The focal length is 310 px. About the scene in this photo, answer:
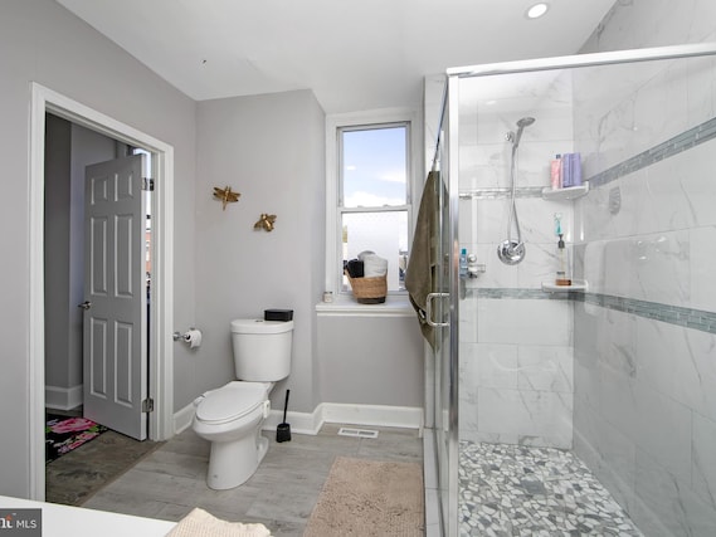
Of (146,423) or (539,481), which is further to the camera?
(146,423)

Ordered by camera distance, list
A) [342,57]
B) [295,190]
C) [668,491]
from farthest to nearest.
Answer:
[295,190] → [342,57] → [668,491]

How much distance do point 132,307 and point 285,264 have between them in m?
1.01

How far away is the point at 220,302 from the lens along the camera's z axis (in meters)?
2.28

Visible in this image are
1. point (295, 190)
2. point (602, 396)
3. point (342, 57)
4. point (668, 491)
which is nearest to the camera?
point (668, 491)

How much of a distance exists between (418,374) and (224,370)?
1401 millimetres

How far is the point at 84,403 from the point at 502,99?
3335mm

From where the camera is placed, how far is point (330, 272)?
2.51 m

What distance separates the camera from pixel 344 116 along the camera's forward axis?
2520 millimetres

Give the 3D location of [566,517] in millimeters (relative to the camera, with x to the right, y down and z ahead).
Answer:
(897, 1070, 1343)

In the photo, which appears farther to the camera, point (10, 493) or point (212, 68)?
point (212, 68)

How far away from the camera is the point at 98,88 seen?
162 centimetres

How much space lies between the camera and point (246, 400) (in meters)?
1.70

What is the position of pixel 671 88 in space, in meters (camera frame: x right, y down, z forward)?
(1.12, -0.64, 1.12)

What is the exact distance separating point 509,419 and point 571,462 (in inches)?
12.9

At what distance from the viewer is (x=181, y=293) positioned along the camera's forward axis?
2.19 meters

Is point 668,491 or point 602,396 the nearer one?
point 668,491

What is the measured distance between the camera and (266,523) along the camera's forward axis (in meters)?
1.38

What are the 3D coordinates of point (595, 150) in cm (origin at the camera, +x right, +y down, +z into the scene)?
(114, -57, 150)

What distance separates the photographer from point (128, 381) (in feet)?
6.73

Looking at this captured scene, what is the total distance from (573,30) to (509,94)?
581mm

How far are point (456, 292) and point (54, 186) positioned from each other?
10.4 feet

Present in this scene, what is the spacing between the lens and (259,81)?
2.09 m
